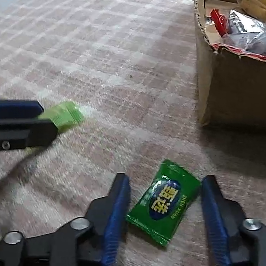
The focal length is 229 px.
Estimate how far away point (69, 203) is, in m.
0.11
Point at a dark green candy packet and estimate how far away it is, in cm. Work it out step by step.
Pixel: (163, 204)
Endpoints: (146, 189), (184, 215)
Apparent size = √((184 − 146)² + (215 − 189)²) = 46 px
Actual size ≈ 2.3 cm
Distance from the camera = focal length × actual size / apparent size = 229 × 2.3 / 46 = 11.4 cm
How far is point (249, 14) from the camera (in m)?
0.23
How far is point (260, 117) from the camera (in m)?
0.12
